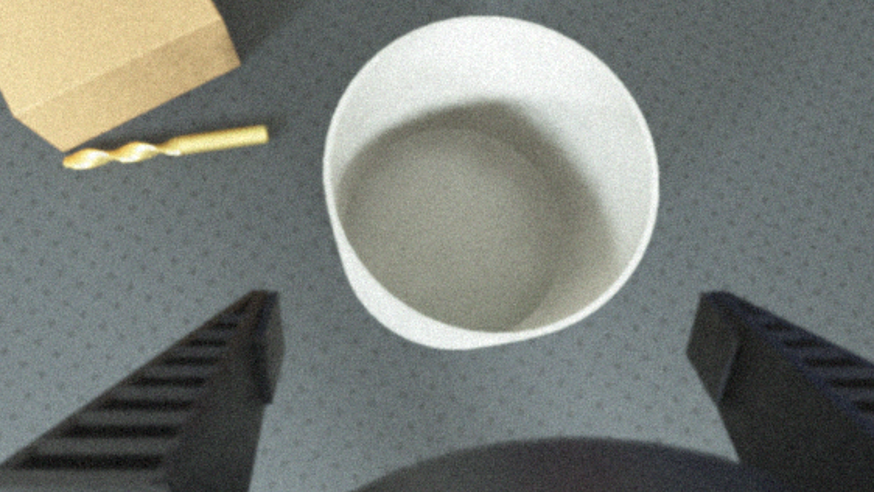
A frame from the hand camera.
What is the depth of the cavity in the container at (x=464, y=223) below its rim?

10.2 centimetres.

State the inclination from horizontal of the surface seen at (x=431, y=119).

89°.

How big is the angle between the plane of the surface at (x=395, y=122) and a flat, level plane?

89°.

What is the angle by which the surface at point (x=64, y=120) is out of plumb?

0°.

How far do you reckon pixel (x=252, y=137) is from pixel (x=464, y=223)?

11.3 centimetres.

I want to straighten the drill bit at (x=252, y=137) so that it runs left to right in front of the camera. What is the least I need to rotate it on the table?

11°.

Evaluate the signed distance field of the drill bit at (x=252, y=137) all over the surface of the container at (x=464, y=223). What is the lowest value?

4.7 centimetres.

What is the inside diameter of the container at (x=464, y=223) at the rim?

11.1 centimetres.

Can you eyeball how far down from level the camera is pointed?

77°.

